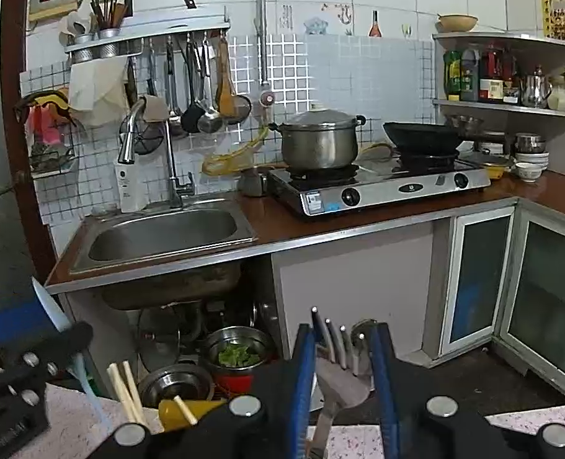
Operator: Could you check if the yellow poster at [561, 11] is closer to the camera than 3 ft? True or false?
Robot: False
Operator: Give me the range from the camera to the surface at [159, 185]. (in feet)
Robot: Approx. 4.6 ft
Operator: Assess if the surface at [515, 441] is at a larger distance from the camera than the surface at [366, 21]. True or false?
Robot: False
